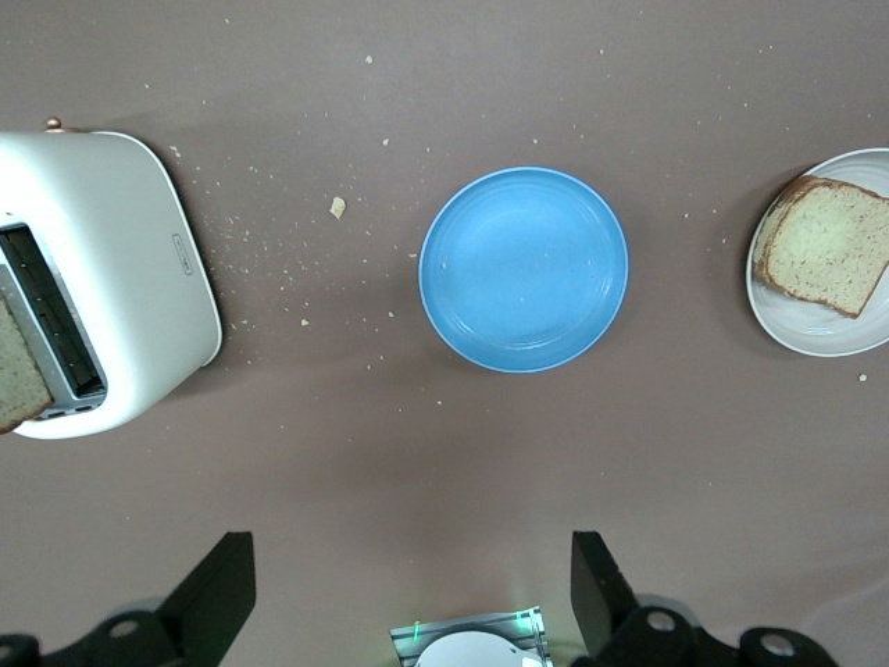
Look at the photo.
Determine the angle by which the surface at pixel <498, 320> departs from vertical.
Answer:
around 88°
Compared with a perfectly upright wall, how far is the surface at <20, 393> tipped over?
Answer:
around 3°
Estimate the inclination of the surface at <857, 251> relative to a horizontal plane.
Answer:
around 5°
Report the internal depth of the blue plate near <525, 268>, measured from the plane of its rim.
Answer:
around 1.6cm
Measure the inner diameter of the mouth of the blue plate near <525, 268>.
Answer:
around 18.7cm
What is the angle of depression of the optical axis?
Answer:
around 71°
